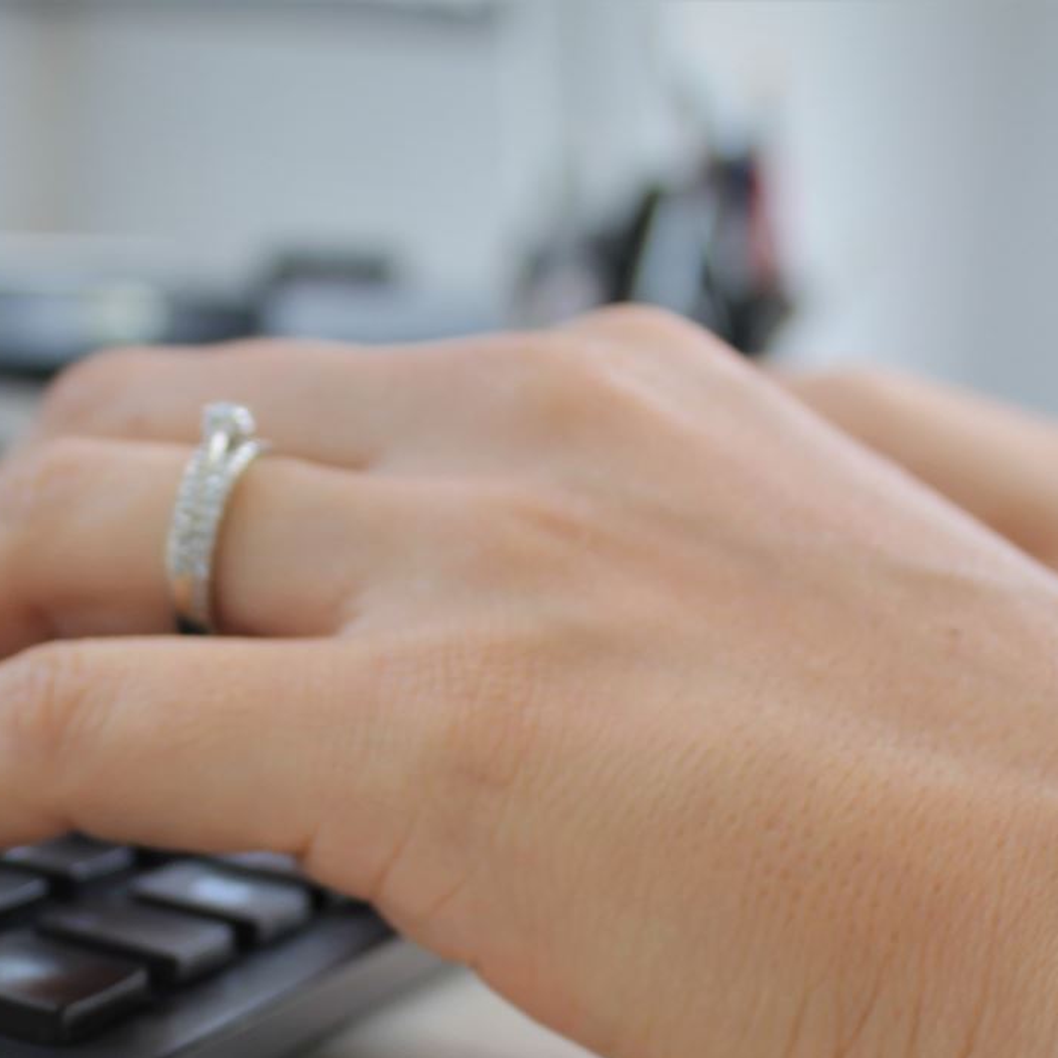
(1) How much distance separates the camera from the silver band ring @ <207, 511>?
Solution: 306mm
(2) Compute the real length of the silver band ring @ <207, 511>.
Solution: 23mm
